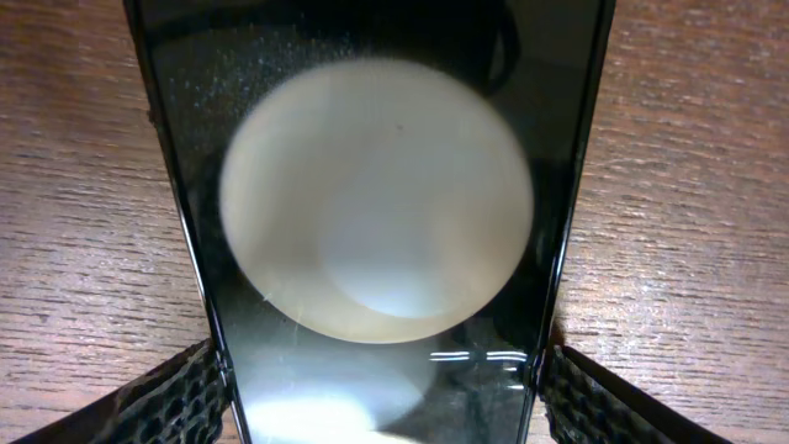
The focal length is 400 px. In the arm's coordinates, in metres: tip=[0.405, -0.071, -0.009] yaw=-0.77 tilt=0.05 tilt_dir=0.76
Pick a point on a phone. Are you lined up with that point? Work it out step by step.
Phone: at (439, 389)
Going straight down, the gripper lands at: (391, 364)
Gap right in the picture ≈ 0.011 m
Gap up in the picture ≈ -0.007 m
Picture right, in the arm's axes = (cos(yaw), sin(yaw)) = (cos(-0.77), sin(-0.77)) = (0.718, -0.696)
Picture up, in the arm's axes = (-sin(yaw), cos(yaw)) = (0.696, 0.718)
Move = gap right × picture right + gap up × picture up = 0.011 × (0.718, -0.696) + (-0.007) × (0.696, 0.718) = (0.003, -0.013) m
New position = tip + move = (0.405, -0.071) + (0.003, -0.013) = (0.408, -0.084) m
Distance to move = √(0.003² + (-0.013)²) = 0.013 m
Lined up (within 0.02 m)? 0.013 < 0.02, so yes
